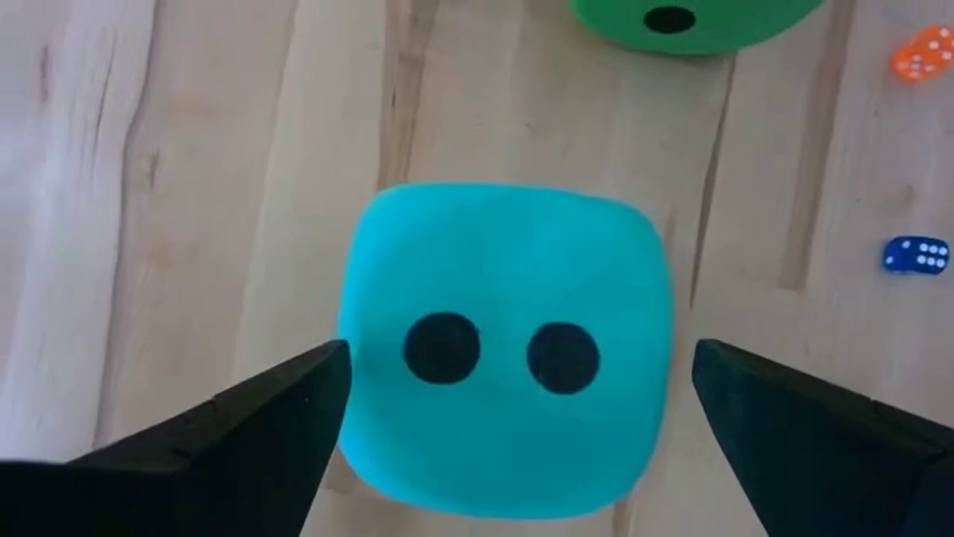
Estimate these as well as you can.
**Numbering the items starting from the image's left edge, which gets number 1, the orange-red die at 921,60 or the teal die at 504,328?**
the teal die

**Suppose the lens is sharp at the distance of the orange-red die at 921,60. Is the teal die at 504,328 blurry from being in front of the focus or behind the focus?**
in front of the focus

**Suppose the orange-red die at 921,60 and the teal die at 504,328 traded spots. Would the orange-red die at 921,60 then be farther from the camera than the teal die at 504,328?**
no

**Which way do you tap the teal die at 504,328, right or left in this view, to open the gap between it and the orange-red die at 921,60?**
left

**In a coordinate system for this image where y increases upward, would the orange-red die at 921,60 get a higher y value than the teal die at 504,328?**
yes

